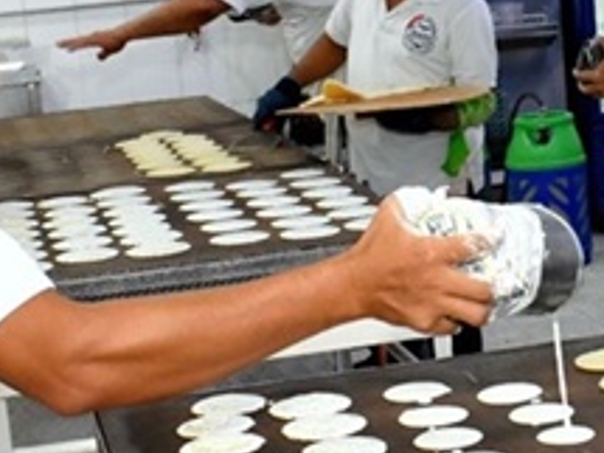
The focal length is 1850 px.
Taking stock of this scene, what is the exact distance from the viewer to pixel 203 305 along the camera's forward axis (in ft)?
5.89

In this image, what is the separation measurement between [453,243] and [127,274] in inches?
61.8

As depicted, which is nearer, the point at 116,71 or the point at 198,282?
the point at 198,282

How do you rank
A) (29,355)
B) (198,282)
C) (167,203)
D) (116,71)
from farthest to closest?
1. (116,71)
2. (167,203)
3. (198,282)
4. (29,355)

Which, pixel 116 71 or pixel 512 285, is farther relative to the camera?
pixel 116 71

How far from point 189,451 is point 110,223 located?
1729 millimetres

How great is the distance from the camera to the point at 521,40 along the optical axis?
23.7ft

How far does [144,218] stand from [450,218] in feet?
7.01

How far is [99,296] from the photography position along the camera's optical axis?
10.7ft

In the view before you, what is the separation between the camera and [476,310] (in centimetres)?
180

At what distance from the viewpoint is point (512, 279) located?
6.03ft

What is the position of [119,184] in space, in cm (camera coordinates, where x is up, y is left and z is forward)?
(10, 43, 446)

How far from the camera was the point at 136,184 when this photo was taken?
14.5 feet

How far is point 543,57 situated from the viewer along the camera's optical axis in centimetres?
730

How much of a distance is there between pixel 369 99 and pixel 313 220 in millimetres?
1087

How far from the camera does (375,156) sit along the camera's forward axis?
4.98m

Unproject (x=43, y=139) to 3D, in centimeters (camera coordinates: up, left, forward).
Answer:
(25, 75, 546)

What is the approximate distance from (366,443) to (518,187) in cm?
481

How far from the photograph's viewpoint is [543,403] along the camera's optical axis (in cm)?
230

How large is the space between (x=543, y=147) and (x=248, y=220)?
334cm

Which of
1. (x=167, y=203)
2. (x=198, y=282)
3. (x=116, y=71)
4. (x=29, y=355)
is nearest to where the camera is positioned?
(x=29, y=355)

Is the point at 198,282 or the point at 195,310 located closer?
the point at 195,310

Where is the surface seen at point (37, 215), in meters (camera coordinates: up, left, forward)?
(0.02, 0.58, 4.14)
